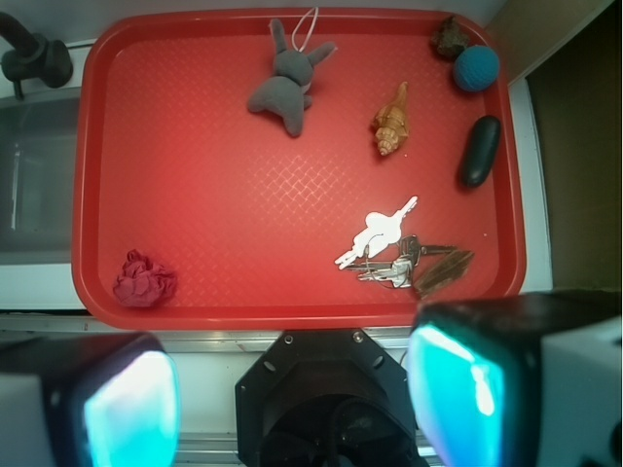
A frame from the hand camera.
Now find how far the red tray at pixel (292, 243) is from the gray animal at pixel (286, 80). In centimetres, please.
14.6cm
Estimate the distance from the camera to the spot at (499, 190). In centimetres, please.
The depth is 30.2cm.
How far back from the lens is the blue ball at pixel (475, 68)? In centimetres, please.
I'd say 29.1cm.
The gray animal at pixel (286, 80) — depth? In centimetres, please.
Estimated at 28.1cm.
